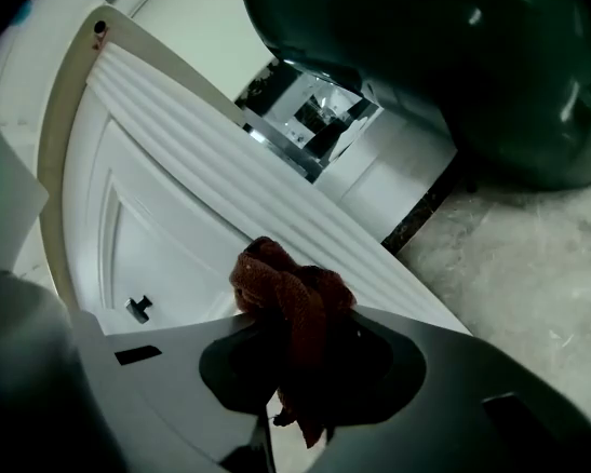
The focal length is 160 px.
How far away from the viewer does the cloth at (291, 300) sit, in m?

The camera is 0.086 m from the cloth at (291, 300).

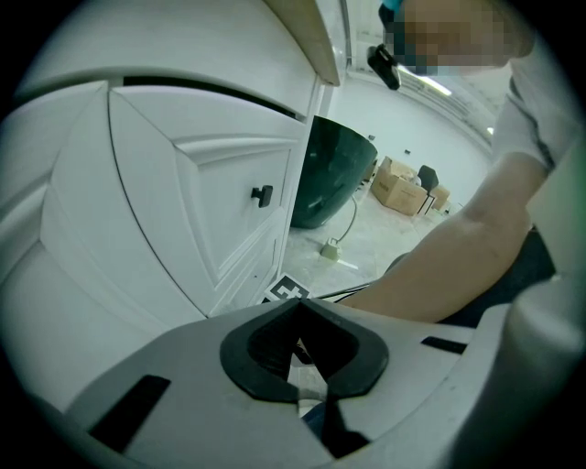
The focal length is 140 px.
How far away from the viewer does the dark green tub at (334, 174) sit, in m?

The camera is 0.559 m from the dark green tub at (334, 174).

